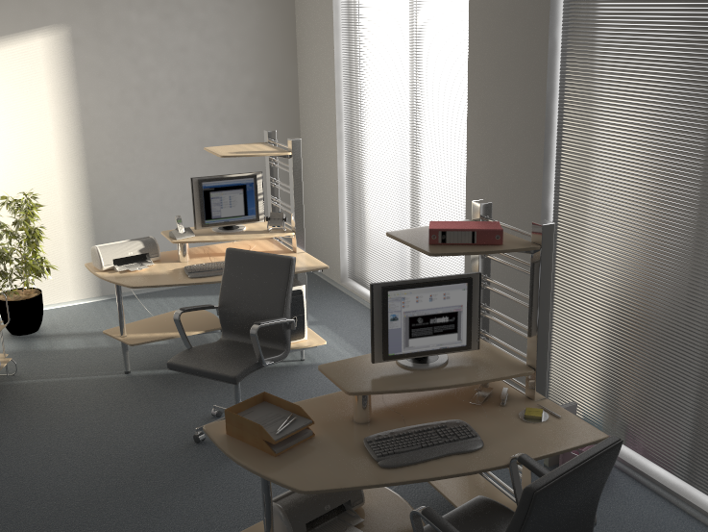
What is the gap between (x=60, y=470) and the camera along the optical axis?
485cm

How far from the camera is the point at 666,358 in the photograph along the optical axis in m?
4.34

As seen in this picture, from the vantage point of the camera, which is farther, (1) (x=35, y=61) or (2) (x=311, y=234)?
(2) (x=311, y=234)

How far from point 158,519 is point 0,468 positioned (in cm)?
113

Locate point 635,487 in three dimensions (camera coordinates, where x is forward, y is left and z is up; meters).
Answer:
(4.48, -1.50, -1.18)

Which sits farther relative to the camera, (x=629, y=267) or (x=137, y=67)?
(x=137, y=67)

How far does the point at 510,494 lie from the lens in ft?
14.6

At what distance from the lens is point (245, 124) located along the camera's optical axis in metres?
7.81

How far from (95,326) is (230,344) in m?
2.20

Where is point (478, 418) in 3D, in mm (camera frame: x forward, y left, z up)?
(3724, -550, -672)

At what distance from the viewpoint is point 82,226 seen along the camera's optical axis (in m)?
7.40

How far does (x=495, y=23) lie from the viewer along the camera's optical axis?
5106 millimetres

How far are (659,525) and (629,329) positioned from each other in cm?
102

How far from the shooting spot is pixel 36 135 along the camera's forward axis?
7.04 meters

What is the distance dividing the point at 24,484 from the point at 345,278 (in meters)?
3.65

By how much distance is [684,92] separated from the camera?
13.0 ft

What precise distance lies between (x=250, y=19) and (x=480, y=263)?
436 centimetres

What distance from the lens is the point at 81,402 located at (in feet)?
18.6

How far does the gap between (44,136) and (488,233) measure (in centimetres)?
470

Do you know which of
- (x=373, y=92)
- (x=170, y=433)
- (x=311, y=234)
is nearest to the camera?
(x=170, y=433)

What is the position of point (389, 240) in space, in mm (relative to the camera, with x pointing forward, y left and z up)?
(6897, -290, 210)

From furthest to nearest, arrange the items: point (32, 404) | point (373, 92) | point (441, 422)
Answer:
point (373, 92), point (32, 404), point (441, 422)

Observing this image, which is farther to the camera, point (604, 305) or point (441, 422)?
point (604, 305)
